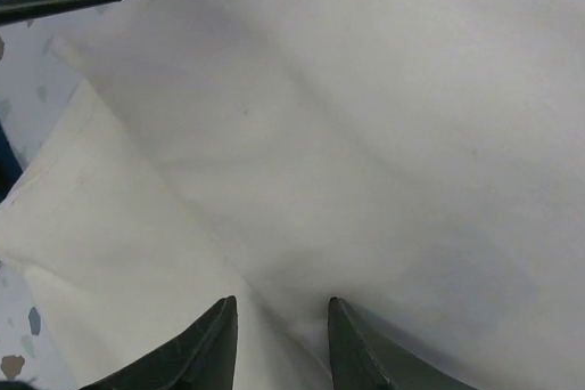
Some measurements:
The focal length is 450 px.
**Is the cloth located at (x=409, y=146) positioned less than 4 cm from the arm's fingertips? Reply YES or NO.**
NO.

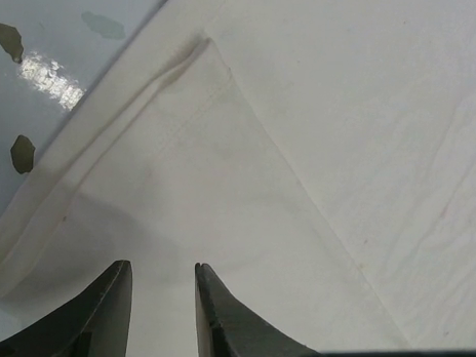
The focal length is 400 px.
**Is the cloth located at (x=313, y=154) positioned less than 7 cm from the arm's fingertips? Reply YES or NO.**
NO.

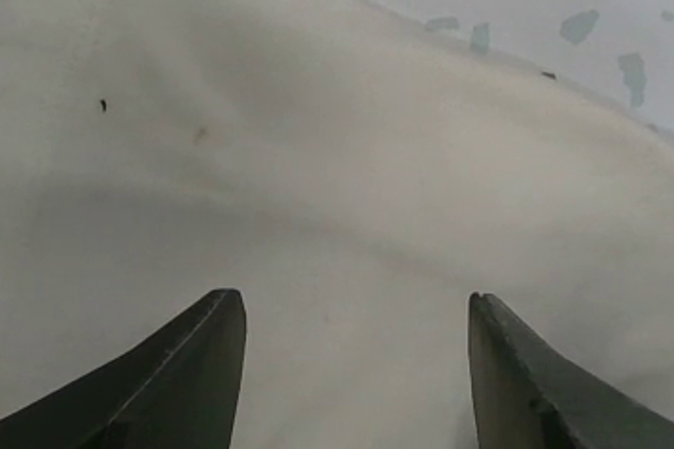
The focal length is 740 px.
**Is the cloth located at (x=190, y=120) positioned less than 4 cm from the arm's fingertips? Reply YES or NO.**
NO.

